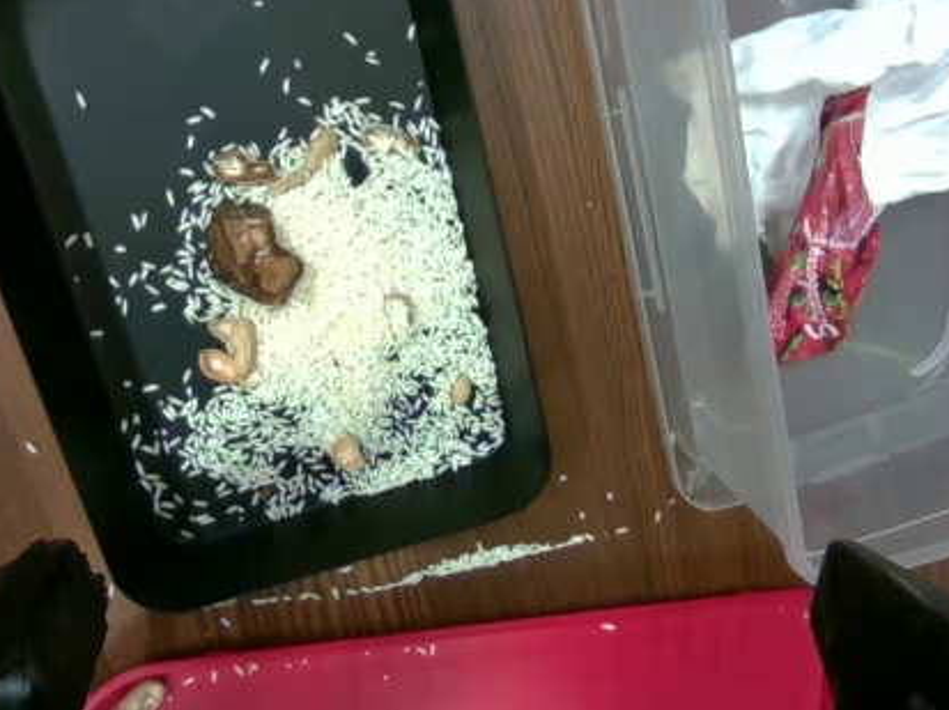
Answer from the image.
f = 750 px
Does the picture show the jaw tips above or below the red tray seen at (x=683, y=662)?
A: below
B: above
B: above
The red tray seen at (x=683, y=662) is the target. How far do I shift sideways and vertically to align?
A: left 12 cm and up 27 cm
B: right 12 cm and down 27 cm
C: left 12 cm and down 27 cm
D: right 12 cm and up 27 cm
B: right 12 cm and down 27 cm
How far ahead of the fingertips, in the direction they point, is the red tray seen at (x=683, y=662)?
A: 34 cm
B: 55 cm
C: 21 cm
C: 21 cm
